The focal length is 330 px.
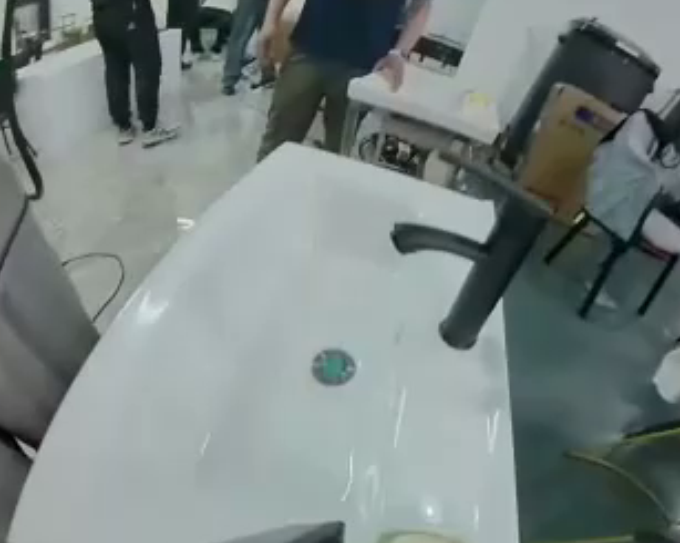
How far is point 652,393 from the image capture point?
2.608ft

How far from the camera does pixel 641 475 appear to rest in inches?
22.38

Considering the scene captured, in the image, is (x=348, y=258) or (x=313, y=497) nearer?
(x=313, y=497)

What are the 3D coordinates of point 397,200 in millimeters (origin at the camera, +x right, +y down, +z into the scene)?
(90, -120, 576)

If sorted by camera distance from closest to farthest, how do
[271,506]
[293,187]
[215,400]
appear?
[271,506] → [215,400] → [293,187]

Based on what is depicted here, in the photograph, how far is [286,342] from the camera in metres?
0.46

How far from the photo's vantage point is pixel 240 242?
471 mm

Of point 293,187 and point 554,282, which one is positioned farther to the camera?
point 554,282

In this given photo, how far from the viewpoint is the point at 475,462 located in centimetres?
24.3

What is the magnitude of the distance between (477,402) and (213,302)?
1.061 feet

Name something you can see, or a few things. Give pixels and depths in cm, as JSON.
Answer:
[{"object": "white sink counter", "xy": [215, 453], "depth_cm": 34.9}]

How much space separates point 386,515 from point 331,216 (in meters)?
0.46

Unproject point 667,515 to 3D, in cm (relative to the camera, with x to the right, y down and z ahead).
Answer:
(89.0, 67.5, 45.8)

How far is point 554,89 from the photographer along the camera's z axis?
1372mm

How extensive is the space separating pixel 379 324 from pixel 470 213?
25.9 centimetres

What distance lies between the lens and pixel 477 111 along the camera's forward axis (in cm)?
105.2

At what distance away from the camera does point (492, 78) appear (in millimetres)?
1520

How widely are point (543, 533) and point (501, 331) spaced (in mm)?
599
